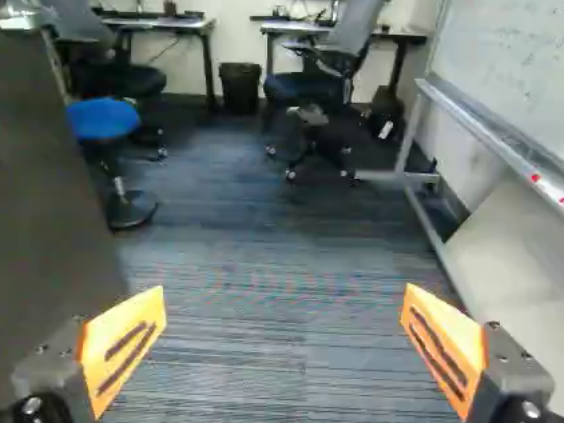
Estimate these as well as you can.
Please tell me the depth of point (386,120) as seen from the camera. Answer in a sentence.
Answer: In camera coordinates, point (386,120) has a depth of 261cm.
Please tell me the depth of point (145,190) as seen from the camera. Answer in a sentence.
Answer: In camera coordinates, point (145,190) has a depth of 190cm.
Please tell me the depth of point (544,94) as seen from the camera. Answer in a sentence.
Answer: In camera coordinates, point (544,94) has a depth of 90cm.
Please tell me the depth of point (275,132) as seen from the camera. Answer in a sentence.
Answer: In camera coordinates, point (275,132) has a depth of 266cm.
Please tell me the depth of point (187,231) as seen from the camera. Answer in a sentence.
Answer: In camera coordinates, point (187,231) has a depth of 162cm.
